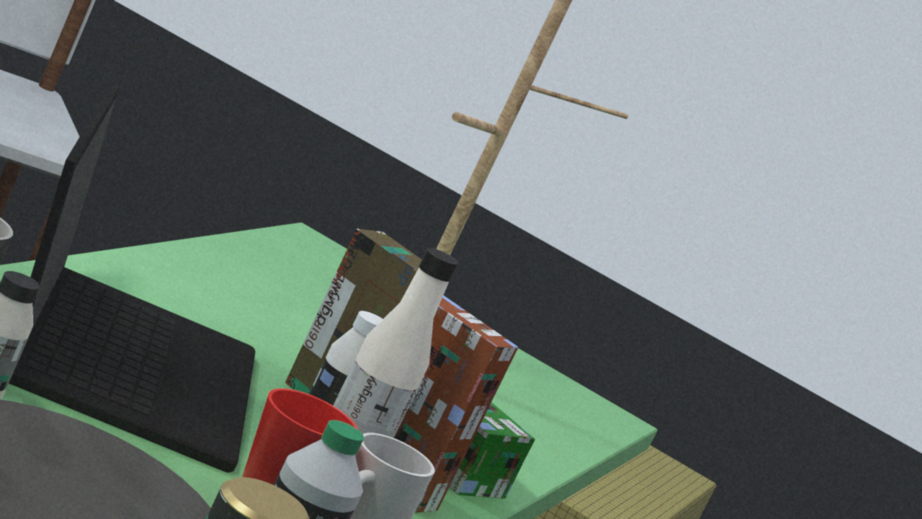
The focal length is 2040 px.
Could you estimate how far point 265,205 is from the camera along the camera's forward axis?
530.4 cm

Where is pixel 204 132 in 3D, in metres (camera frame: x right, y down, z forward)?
(-0.720, -0.357, 5.738)

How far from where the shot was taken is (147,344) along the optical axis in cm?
188.9

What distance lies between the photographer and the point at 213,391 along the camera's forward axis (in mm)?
1859

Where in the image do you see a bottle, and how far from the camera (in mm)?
[325,473], 1540 mm

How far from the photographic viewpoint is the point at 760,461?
202.84 inches

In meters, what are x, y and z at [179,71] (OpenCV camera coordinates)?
(-0.869, -0.582, 6.310)

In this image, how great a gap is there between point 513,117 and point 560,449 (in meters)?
0.36

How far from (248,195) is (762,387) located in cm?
162.1

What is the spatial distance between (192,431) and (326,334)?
10.11 inches

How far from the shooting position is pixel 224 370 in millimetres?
1920

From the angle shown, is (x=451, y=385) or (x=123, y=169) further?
(x=123, y=169)

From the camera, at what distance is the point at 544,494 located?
80.24 inches

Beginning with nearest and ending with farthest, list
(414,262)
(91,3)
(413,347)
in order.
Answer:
1. (413,347)
2. (414,262)
3. (91,3)

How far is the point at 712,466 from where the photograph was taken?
193.76 inches

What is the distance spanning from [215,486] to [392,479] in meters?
0.15

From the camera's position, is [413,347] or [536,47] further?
[536,47]

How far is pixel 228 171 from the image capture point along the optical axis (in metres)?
5.46
